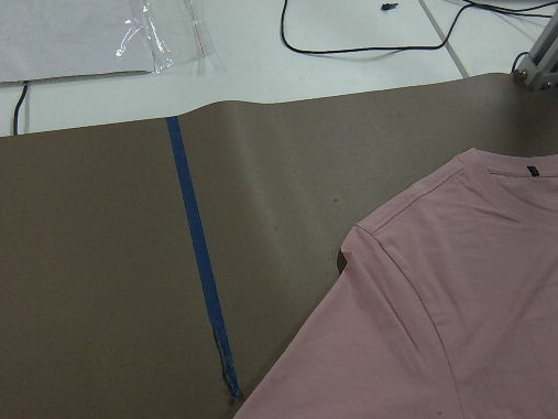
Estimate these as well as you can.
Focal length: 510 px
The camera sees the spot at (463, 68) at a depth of 708 millimetres.
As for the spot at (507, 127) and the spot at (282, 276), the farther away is the spot at (507, 127).
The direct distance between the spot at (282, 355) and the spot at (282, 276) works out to 63 millimetres.
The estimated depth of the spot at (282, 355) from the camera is 361 millimetres.
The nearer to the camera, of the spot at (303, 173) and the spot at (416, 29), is the spot at (303, 173).
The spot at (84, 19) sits 669 millimetres from the camera.
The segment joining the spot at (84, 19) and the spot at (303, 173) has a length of 407 millimetres.
